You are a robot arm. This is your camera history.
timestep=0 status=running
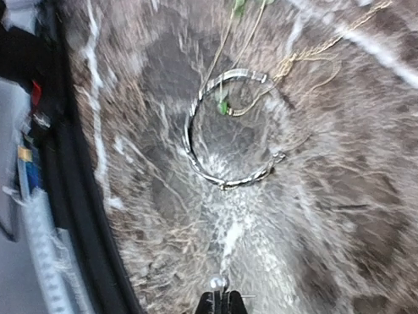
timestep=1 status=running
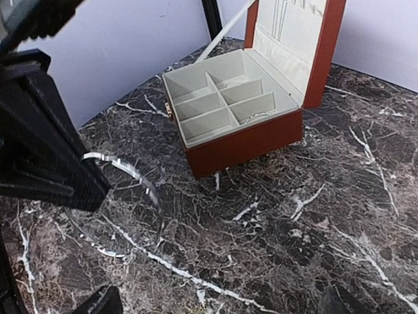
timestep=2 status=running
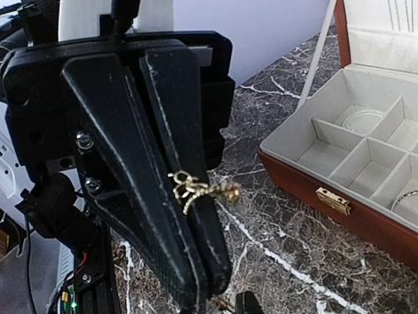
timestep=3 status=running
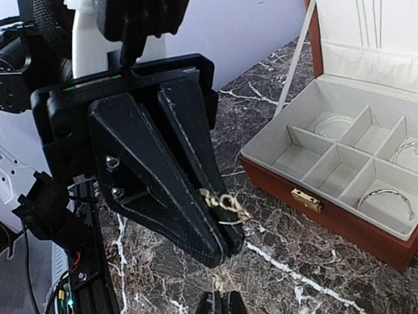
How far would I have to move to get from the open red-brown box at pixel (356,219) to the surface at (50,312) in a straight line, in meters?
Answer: 0.468
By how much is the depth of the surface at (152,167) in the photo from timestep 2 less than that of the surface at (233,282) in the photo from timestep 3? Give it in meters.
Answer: 0.232
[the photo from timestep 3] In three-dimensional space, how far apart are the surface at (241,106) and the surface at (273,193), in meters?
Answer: 0.247
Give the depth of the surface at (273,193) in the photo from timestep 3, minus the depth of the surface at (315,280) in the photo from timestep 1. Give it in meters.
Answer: 0.076
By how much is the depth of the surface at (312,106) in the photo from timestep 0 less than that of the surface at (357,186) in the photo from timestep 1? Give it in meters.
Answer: 0.206
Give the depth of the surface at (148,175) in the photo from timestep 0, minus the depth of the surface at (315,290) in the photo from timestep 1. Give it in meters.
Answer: -0.084
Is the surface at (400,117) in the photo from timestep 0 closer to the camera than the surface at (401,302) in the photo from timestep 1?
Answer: Yes
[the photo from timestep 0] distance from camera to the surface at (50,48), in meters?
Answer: 0.278
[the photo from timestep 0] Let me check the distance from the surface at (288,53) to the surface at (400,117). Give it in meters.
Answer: 0.070
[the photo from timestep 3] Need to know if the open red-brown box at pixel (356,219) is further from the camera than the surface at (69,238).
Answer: No
